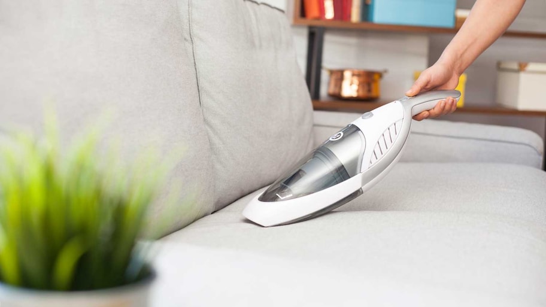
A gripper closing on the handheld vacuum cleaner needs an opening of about 0.10 m.
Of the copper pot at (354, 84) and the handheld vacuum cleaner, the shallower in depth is the handheld vacuum cleaner.
